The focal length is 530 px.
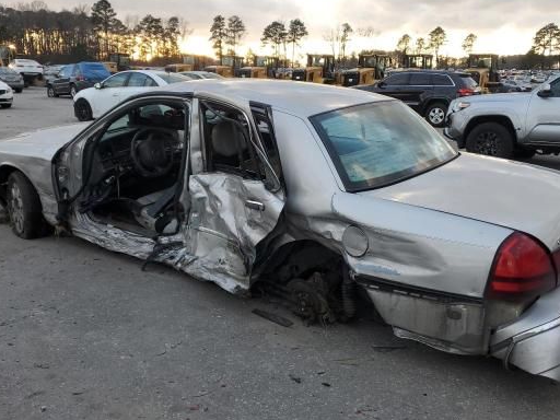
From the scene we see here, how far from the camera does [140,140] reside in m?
4.81

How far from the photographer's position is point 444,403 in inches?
103

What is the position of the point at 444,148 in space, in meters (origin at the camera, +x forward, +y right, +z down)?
(3.84, 1.20, -0.45)

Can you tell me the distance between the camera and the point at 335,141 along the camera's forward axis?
3.21 meters

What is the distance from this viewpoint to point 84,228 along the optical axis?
4.63 metres

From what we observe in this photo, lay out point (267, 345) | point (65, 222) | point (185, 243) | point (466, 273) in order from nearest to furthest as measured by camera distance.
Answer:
point (466, 273) < point (267, 345) < point (185, 243) < point (65, 222)

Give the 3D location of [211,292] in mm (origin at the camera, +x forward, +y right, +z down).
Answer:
(3907, -496, 602)

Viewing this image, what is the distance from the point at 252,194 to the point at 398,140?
106 cm

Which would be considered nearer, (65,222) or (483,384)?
(483,384)

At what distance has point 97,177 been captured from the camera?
185 inches

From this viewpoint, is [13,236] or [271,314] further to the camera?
[13,236]

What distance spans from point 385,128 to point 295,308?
53.2 inches

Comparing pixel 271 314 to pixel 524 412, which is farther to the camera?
pixel 271 314

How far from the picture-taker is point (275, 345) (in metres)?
3.19

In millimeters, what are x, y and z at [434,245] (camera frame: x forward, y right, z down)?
(2527, 744, 171)

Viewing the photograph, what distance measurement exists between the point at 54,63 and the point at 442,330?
2974 inches

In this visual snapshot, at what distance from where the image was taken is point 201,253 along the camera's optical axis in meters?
3.74

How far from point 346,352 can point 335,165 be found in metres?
1.08

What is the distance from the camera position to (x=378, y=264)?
272cm

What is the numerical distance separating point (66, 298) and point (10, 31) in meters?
85.5

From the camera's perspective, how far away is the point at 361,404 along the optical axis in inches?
103

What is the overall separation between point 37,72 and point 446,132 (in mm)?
38223

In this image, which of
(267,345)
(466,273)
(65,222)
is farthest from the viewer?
(65,222)
